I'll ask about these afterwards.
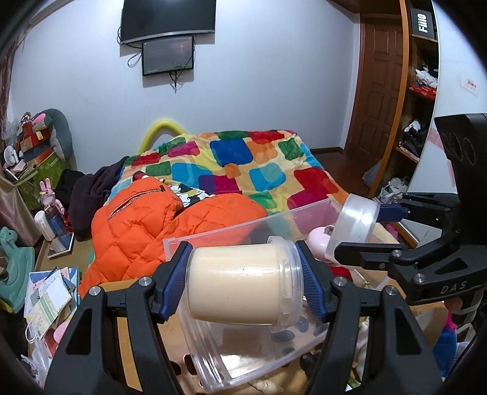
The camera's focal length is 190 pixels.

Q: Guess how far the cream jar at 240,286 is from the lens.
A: 0.3 ft.
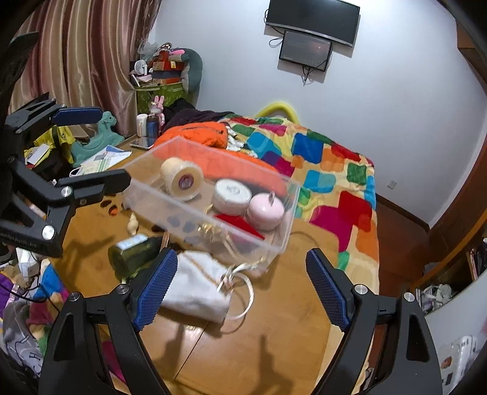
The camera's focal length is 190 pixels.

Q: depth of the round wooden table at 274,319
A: 0.7 ft.
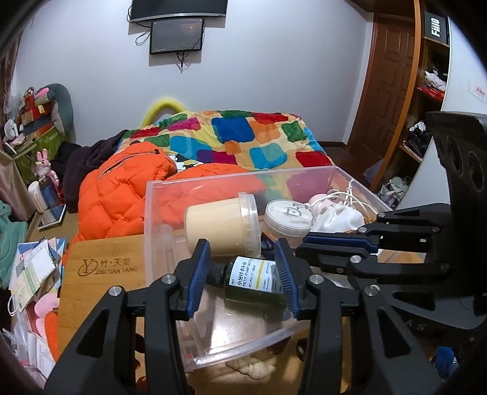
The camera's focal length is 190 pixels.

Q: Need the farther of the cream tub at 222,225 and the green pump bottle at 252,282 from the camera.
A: The cream tub.
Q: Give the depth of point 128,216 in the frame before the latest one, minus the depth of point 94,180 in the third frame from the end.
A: -1.3 ft.
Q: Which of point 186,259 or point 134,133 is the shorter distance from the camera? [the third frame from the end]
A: Point 186,259.
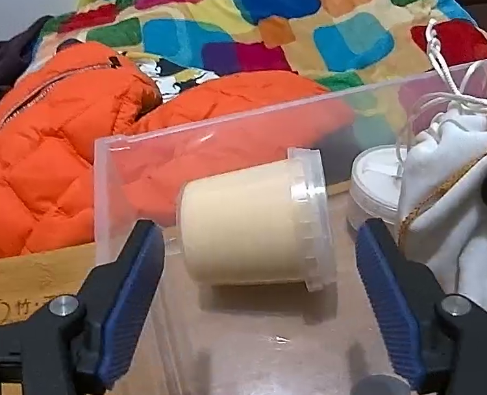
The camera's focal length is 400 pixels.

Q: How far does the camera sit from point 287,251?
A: 0.5 ft.
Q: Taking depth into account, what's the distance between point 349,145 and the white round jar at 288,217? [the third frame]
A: 8.1 ft.
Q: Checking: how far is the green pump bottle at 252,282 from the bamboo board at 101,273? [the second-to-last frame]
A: 0.6 ft.
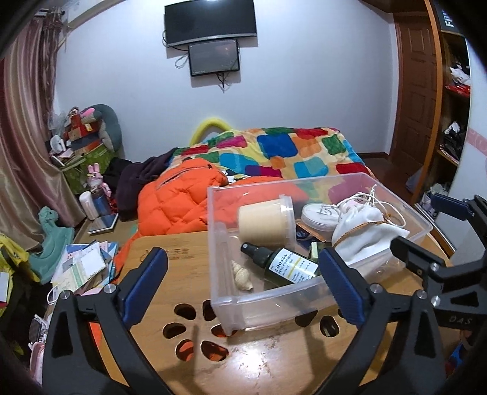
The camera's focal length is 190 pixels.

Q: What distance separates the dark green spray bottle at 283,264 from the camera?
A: 0.6 ft.
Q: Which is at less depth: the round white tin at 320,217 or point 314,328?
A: Point 314,328.
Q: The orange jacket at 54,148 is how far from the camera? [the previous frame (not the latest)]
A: 1.0 ft.
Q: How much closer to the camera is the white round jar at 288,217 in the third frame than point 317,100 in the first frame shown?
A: 5.1 ft.
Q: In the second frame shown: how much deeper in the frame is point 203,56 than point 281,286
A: 4.0 ft.
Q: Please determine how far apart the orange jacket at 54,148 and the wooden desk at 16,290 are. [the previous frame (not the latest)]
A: 0.4 ft.
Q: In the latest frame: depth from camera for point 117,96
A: 4.0 ft.
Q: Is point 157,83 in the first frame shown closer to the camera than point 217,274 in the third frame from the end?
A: No.
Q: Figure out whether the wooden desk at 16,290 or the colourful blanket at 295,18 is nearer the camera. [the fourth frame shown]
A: The wooden desk.
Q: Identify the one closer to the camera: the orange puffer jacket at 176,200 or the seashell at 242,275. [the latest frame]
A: The seashell.
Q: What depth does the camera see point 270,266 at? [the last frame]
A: 0.6 ft.
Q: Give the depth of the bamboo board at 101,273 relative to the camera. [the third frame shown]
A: 0.5 ft.
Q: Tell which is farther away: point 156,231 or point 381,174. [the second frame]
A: Point 381,174.
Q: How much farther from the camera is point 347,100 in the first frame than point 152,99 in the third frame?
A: 2.1 ft.
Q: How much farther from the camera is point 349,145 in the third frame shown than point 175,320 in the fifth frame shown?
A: 6.5 ft.
